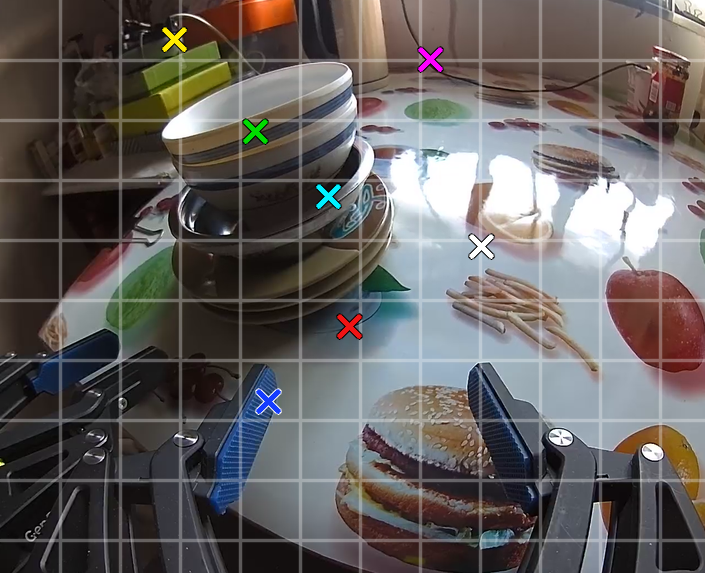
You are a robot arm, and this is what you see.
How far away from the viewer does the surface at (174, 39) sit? 41.1 centimeters
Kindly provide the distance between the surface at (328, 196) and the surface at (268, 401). 11.2 centimeters
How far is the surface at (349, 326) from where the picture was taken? 18.3 centimeters
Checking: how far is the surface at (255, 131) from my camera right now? 13.0 centimeters
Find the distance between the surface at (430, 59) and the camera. 58.1 centimeters
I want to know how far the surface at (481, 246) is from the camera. 20.8 centimeters
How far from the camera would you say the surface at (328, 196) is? 17.8 centimeters
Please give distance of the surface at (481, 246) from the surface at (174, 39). 59.6 centimeters
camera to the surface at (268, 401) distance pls 11.2 centimeters
